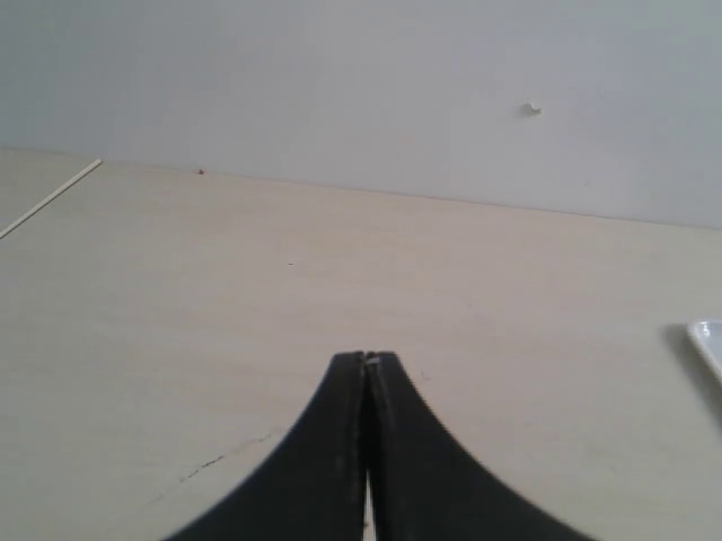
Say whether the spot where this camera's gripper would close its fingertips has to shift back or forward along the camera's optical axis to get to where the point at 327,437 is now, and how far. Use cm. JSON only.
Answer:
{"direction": "back", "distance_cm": 3.7}

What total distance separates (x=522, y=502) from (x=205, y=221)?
1.837 ft

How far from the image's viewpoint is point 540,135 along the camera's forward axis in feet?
2.111

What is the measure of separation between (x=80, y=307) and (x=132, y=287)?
0.043 metres

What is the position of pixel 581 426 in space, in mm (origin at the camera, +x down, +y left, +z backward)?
(123, -151, -380)

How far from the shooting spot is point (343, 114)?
64.8cm

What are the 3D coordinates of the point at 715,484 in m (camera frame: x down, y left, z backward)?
(0.148, -0.222, -0.347)

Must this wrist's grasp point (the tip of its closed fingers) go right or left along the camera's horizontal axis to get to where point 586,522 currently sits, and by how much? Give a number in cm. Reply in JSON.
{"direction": "right", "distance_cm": 12.6}

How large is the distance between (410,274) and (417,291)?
30mm

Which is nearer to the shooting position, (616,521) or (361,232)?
(616,521)

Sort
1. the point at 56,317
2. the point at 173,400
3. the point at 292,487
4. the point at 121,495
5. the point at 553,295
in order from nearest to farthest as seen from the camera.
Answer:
the point at 292,487, the point at 121,495, the point at 173,400, the point at 56,317, the point at 553,295

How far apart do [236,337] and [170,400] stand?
75mm

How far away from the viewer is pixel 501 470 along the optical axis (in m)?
0.342

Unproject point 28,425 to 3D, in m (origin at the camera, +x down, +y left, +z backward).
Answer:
(0.111, 0.203, -0.346)

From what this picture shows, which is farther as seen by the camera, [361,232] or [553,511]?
[361,232]

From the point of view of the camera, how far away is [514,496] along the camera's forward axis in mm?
67

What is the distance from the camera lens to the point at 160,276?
1.629ft

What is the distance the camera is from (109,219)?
582 millimetres

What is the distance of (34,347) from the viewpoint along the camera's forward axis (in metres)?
0.406

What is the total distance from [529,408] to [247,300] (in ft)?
0.790

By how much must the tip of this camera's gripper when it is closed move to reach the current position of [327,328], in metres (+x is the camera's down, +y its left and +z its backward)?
(0.036, 0.027, -0.330)

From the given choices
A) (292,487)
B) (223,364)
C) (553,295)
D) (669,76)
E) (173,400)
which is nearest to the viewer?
(292,487)

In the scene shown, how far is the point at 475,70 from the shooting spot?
0.609m

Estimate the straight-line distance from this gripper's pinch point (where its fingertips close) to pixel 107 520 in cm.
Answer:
24.9

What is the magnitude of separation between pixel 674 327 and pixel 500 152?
0.882ft

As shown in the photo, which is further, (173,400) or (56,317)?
(56,317)

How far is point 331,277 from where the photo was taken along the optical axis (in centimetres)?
51.7
